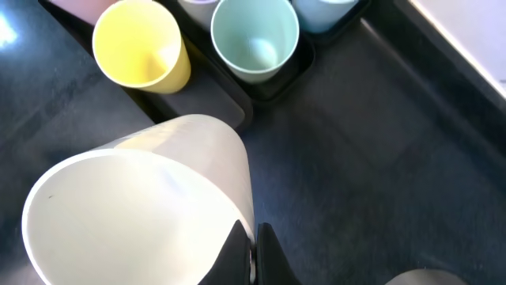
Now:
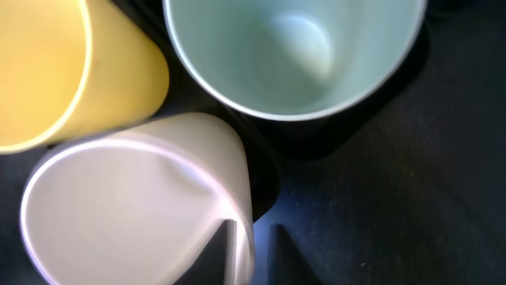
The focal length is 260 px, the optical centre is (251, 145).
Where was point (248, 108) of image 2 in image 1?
[238, 66]
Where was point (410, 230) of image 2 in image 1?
[320, 150]
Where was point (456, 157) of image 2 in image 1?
[339, 110]
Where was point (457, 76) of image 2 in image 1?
[336, 69]
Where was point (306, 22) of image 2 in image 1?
[262, 41]
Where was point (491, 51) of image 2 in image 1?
[349, 58]
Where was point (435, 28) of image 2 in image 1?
[325, 46]
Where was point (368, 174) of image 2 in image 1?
[297, 120]
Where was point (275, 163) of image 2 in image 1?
[247, 115]
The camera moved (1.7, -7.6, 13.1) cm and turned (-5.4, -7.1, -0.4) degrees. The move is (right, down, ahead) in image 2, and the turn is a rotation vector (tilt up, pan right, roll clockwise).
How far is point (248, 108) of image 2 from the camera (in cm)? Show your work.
In image 1: (238, 66)
Lens distortion: small
With the camera's turn undone = (238, 66) rotated by (5.4, 7.1, 0.4) degrees = (271, 38)
Shift in y = 38 - 108 = -70 px
Pixels from centre = 38 - 145 = -107 px
Depth = (focal length · move down - pixels from centre · move ahead) / shift = (260 · (-7.6) - (-107) · 13.1) / (-70) = (-1976 - (-1401.7)) / (-70) = -574.3 / (-70) = 8.2 cm
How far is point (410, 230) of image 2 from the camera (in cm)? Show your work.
In image 1: (320, 150)
Lens distortion: small
With the camera's turn undone = (320, 150) rotated by (5.4, 7.1, 0.4) degrees = (356, 126)
Shift in y = 126 - 230 = -104 px
Pixels from centre = 126 - 145 = -19 px
Depth = (focal length · move down - pixels from centre · move ahead) / shift = (260 · (-7.6) - (-19) · 13.1) / (-104) = (-1976 - (-248.9)) / (-104) = -1727.1 / (-104) = 16.6 cm
